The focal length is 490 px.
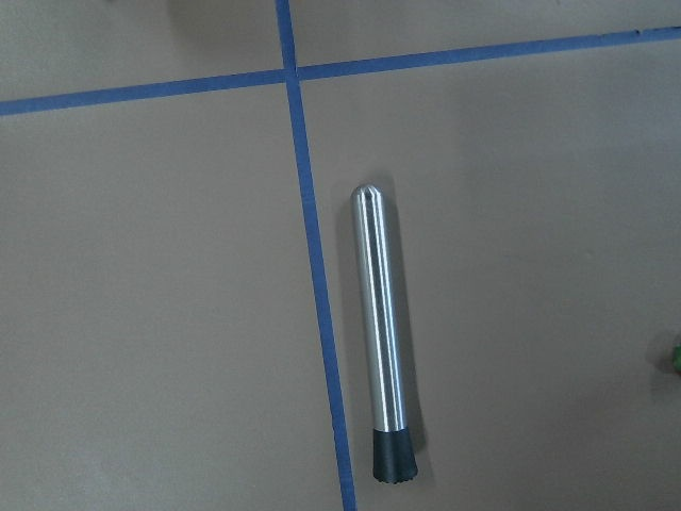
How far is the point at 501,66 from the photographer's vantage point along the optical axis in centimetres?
36.8

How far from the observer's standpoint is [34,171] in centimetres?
35.0

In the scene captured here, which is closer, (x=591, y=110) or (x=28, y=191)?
(x=28, y=191)

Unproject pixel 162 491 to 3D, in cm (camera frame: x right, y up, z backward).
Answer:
(-13.0, -17.0, -36.0)

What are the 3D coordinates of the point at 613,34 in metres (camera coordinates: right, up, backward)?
(0.206, 0.169, -0.373)

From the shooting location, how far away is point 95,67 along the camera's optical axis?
1.151 ft

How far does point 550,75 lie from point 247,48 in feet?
0.739

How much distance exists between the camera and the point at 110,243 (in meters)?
0.354

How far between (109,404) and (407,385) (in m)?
0.217

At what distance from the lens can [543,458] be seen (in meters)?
0.376

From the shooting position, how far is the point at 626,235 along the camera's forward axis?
376 mm

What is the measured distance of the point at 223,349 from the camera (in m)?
0.360

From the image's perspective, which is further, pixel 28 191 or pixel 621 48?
pixel 621 48

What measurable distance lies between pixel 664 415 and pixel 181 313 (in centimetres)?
37.6

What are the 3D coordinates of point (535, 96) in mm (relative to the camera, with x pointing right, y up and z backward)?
(146, 121, -370)

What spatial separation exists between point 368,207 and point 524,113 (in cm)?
13.9

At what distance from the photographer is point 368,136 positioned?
36.3 centimetres

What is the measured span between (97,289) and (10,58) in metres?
0.174

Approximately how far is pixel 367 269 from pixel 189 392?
0.514 ft

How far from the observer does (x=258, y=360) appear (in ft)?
1.188
